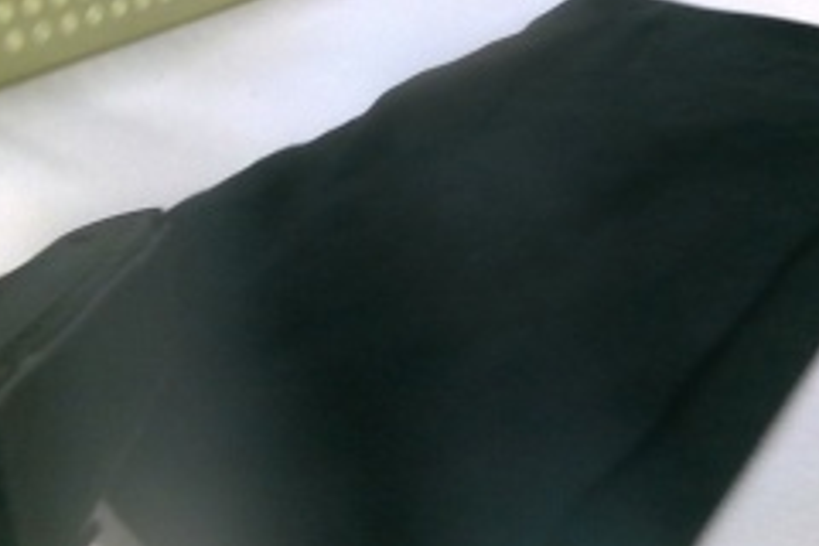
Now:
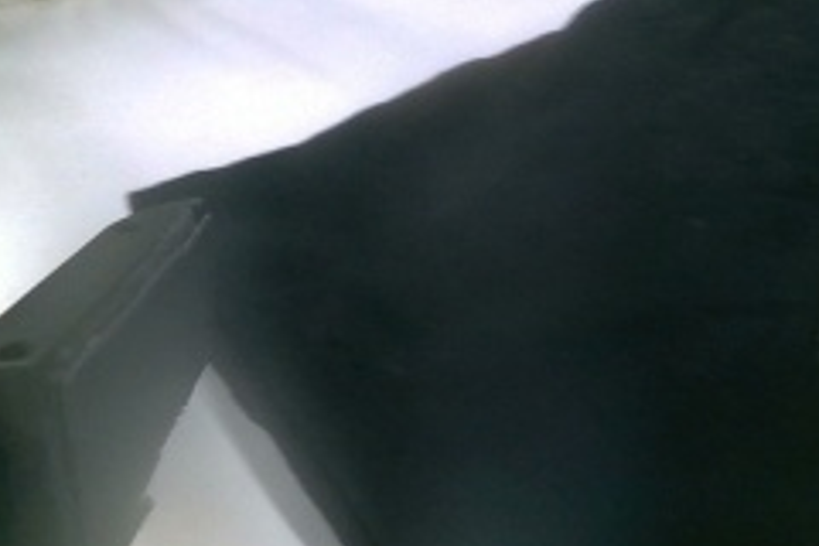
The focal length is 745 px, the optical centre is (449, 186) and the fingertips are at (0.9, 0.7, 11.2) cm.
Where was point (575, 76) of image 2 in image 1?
[375, 150]
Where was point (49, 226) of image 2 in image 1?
out of view
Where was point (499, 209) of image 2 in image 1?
[307, 267]
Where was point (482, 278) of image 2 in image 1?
[291, 325]
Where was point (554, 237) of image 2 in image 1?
[353, 284]
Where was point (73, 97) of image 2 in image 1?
out of view
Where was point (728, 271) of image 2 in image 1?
[500, 294]
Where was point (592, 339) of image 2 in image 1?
[384, 364]
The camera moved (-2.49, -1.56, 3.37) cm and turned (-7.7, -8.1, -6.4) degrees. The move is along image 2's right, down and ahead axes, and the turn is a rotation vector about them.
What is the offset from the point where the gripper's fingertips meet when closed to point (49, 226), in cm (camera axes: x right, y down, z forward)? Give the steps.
Match in image 1: out of view, so can't triangulate
Estimated depth ≈ 22.2 cm
Right of the camera = (x − centre x) × depth ÷ focal length = (49 − 449) × 22.2 ÷ 745 = -11.9 cm
Down from the camera = (y − centre y) × depth ÷ focal length = (226 − 186) × 22.2 ÷ 745 = 1.2 cm
From the fingertips = (right, down, depth) − fingertips = (-11.9, 1.2, 22.2) − (0.9, 0.7, 11.2) = (-12.8, 0.5, 11.0) cm
Is that point where the fingertips would close? no
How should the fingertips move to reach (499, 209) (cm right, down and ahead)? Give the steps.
Match in image 1: (307, 267)
Lens distortion: small
With the camera's turn undone = (307, 267) rotated by (7.7, 8.1, 6.4) degrees = (412, 156)
Disparity in x = 412 − 499 = -87 px
Pixels from centre = 412 − 449 = -37 px
Depth = (focal length × move right − pixels from centre × move ahead) ÷ disparity = (745 × (-2.49) − (-37) × 3.37) ÷ (-87) = (-1855.05 − (-124.69)) ÷ (-87) = -1730.36 ÷ (-87) = 19.9 cm
Right of the camera = (x − centre x) × depth ÷ focal length = (499 − 449) × 19.9 ÷ 745 = 1.3 cm
Down from the camera = (y − centre y) × depth ÷ focal length = (209 − 186) × 19.9 ÷ 745 = 0.6 cm
From the fingertips = (right, down, depth) − fingertips = (1.3, 0.6, 19.9) − (0.9, 0.7, 11.2) = (0.4, -0.1, 8.7) cm
Is that point where the fingertips would close? no
